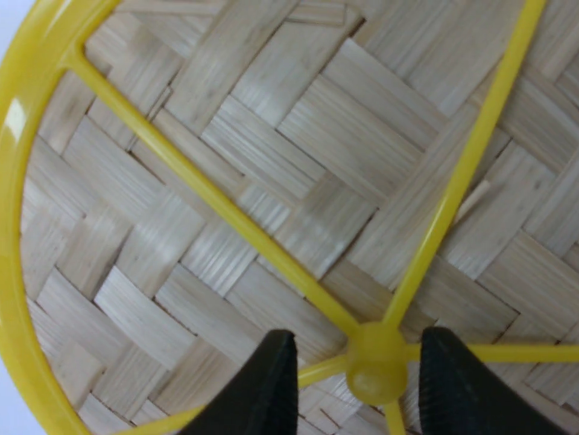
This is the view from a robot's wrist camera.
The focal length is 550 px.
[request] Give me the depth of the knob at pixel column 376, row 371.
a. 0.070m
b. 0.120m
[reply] b.
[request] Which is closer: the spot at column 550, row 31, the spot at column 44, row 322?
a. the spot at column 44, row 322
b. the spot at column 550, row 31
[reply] b.
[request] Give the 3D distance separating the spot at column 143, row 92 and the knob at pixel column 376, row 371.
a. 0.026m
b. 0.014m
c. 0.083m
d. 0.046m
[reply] c.
